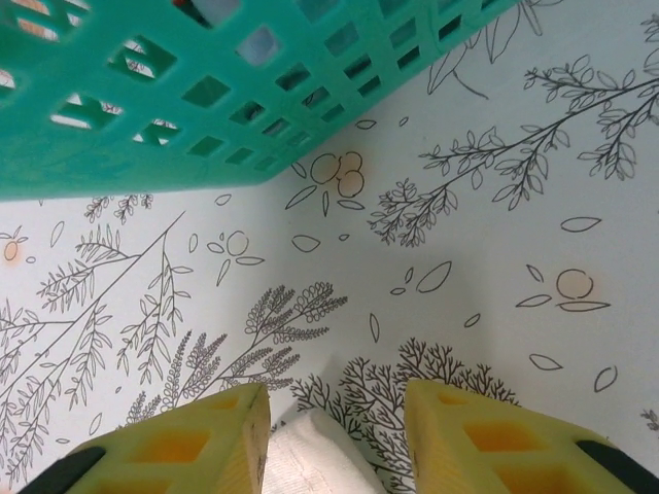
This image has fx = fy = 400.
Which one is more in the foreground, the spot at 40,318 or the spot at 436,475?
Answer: the spot at 436,475
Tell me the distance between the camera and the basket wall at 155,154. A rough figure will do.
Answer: 8 cm
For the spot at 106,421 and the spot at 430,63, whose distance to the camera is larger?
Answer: the spot at 106,421
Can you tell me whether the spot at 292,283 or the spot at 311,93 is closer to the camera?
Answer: the spot at 311,93
